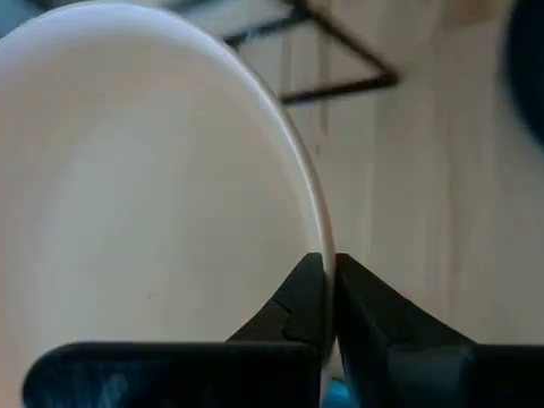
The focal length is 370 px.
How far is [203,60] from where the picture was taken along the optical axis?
0.393 feet

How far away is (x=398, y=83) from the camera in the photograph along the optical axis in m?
0.296

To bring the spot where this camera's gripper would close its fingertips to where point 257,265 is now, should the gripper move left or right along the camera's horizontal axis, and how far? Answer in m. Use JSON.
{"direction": "left", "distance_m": 0.023}

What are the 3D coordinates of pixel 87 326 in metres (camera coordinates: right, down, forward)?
(-0.078, 0.052, 0.161)

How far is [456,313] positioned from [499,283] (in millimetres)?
38

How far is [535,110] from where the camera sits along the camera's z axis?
21.7 centimetres

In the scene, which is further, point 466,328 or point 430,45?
point 430,45

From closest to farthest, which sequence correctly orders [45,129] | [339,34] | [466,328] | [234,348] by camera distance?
[234,348]
[45,129]
[466,328]
[339,34]

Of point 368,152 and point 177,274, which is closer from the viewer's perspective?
point 177,274

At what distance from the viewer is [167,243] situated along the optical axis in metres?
0.144

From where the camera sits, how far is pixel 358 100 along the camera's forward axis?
1.044 feet

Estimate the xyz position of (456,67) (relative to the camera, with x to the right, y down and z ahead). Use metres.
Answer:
(0.140, -0.104, 0.268)

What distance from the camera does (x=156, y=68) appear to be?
0.435ft

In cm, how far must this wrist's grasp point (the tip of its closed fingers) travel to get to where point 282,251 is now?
1.7

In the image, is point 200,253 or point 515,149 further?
point 515,149

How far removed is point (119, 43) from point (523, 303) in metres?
0.276

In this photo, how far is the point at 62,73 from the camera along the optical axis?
0.486ft

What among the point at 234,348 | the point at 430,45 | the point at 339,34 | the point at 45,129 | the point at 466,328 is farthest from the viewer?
the point at 339,34

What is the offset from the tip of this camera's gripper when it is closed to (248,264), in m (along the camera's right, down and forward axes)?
(-0.026, 0.001, 0.017)

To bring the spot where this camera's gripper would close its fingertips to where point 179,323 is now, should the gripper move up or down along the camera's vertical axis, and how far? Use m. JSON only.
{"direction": "down", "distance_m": 0.026}

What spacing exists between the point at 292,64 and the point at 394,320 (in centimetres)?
33.9

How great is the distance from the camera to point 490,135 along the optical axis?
0.252 meters

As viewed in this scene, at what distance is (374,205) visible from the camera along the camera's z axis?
30.5 centimetres

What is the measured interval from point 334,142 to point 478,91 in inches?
4.82

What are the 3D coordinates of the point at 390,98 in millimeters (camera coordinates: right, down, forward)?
(99, -88, 300)

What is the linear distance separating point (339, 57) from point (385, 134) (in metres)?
0.088
